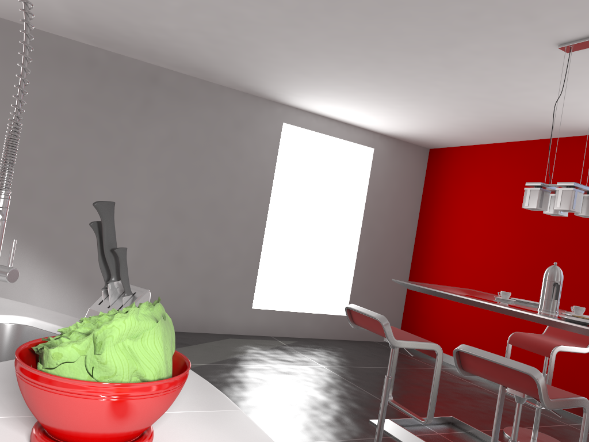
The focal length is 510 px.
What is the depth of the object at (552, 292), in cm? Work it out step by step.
Endpoints: (555, 262), (547, 314)
Real span ~ 30.4 cm
Span in pixels = sqrt((555 - 547)**2 + (314 - 262)**2) = 53 px
Distance from the camera = focal length * real span / span in pixels = 510 * 30.4 / 53 = 292.5 cm
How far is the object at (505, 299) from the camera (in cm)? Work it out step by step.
Endpoints: (494, 298), (515, 301)
Real span ~ 13.3 cm
Span in pixels = sqrt((515 - 494)**2 + (301 - 298)**2) = 21 px
Distance from the camera = focal length * real span / span in pixels = 510 * 13.3 / 21 = 323.0 cm
